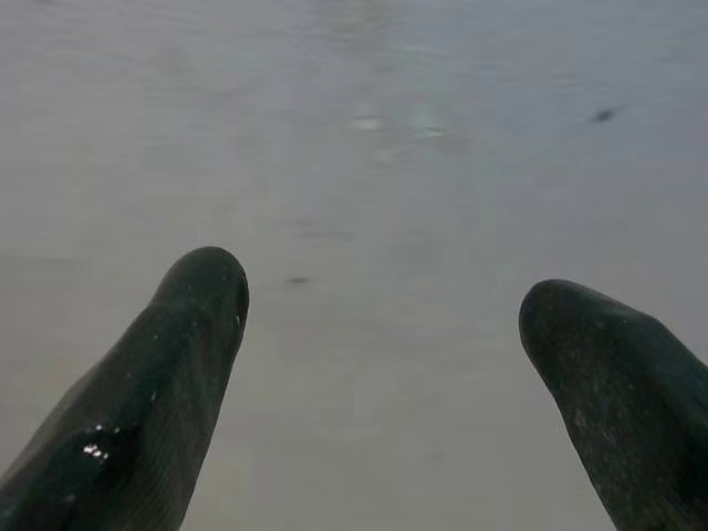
point (x=386, y=85) distance from lens: 12.0 inches
more distant of point (x=290, y=206) / point (x=408, y=345): point (x=408, y=345)
measured depth of point (x=207, y=141): 13.4 inches
point (x=461, y=247) camera distance: 14.4 inches
point (x=478, y=207) camera depth: 13.6 inches
